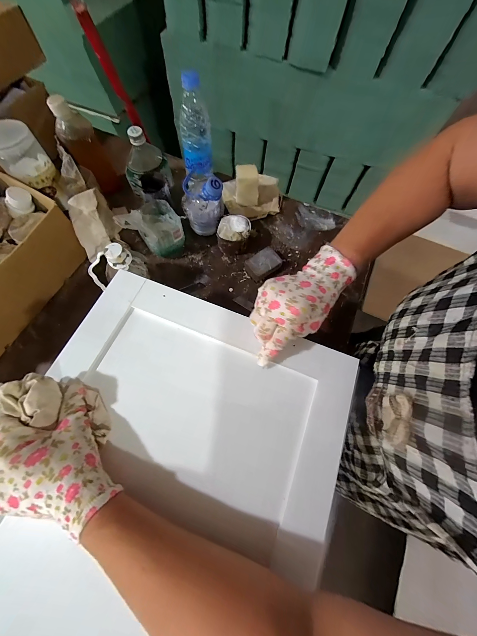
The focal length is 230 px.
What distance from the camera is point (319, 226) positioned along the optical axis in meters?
0.55

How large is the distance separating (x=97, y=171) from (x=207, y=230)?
27.5cm

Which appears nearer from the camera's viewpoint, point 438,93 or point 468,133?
point 468,133

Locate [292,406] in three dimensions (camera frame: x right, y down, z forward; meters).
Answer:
(0.067, 0.109, 0.284)

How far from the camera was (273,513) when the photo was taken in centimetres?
23.9

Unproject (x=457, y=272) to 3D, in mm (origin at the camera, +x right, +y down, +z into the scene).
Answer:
(216, -45, 226)

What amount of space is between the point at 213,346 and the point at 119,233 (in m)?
0.35

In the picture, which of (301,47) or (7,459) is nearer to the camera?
(7,459)

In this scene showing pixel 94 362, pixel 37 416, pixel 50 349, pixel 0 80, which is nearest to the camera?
pixel 37 416

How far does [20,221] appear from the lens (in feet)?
1.34

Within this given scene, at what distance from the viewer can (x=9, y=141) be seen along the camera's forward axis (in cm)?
40.8

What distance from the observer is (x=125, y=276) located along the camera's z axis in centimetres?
32.7

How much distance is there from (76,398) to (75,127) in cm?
49.1

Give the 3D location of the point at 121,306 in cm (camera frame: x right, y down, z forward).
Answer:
(-15.9, -1.6, 31.2)

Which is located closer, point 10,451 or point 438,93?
point 10,451

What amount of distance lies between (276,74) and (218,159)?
38.6 cm

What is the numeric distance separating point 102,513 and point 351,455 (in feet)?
1.16

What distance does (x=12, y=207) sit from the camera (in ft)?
1.30

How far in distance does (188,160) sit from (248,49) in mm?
561

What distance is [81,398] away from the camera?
0.26m

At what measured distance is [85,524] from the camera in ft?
0.62

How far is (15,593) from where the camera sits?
0.38m

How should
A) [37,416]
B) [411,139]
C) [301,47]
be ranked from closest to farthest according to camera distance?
[37,416] < [301,47] < [411,139]
